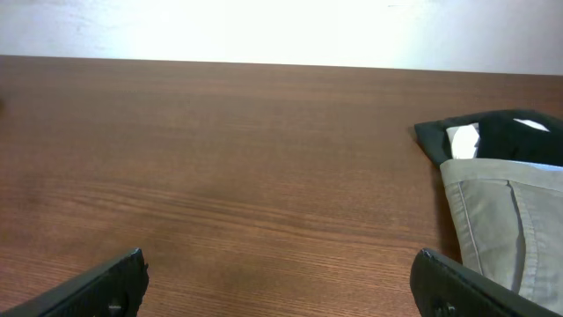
How far should you strafe to line up with the cloth at pixel (503, 193)?
[A] left: 21.3 centimetres
[B] right: 21.3 centimetres
[B] right: 21.3 centimetres
What's the approach-axis offset to the cloth at pixel (503, 193) from the fingertips?
[A] 9.7 centimetres
[B] 16.1 centimetres
[C] 26.7 centimetres
[B] 16.1 centimetres
